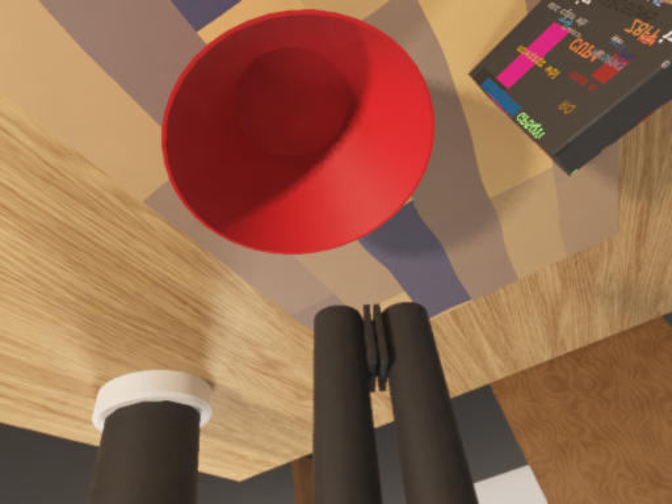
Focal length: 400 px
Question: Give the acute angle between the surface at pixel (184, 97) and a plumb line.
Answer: 27°

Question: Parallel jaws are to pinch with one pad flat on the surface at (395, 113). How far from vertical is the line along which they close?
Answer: 62°

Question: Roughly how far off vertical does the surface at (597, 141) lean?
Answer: 90°

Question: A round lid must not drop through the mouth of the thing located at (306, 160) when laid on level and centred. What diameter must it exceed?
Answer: 95 mm

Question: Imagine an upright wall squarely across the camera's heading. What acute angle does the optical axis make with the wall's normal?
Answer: 43°

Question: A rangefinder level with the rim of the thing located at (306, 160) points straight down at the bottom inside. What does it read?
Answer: 43 mm

